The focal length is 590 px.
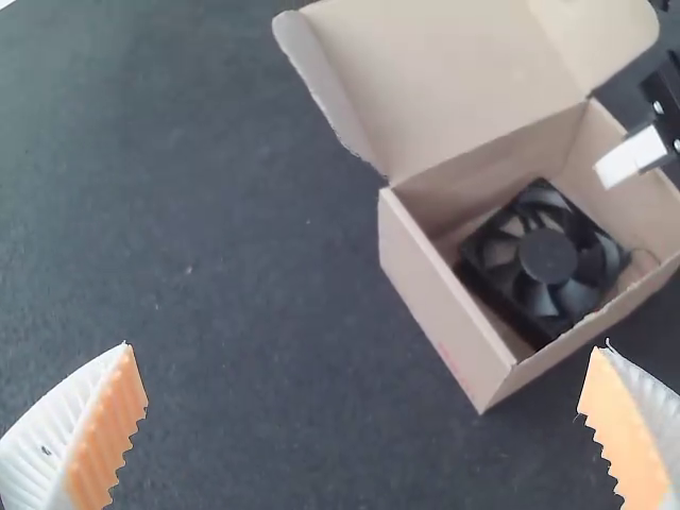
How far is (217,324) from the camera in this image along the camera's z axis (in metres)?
0.39

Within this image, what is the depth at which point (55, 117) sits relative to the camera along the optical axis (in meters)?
0.49

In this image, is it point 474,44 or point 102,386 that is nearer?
point 102,386

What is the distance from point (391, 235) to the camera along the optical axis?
0.35 meters

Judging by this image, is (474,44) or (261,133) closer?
(474,44)

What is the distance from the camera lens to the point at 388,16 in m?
0.35

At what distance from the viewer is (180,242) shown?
16.53 inches

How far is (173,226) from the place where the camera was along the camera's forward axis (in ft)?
1.40

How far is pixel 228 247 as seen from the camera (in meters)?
0.42

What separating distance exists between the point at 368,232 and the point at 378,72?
4.94 inches

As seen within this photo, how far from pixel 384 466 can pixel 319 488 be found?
42 millimetres

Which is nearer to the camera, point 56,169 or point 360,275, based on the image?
point 360,275

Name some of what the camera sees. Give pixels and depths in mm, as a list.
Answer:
- raised lid (468, 74): 352 mm
- fan (547, 267): 362 mm

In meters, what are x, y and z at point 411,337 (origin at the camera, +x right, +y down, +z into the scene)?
(0.030, 0.047, 0.384)

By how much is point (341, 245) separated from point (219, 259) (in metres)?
0.09

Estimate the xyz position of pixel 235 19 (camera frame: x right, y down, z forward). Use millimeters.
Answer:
(-138, -258, 554)

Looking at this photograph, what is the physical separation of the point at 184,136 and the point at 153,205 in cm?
7.4

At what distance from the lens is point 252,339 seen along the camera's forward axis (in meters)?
0.38
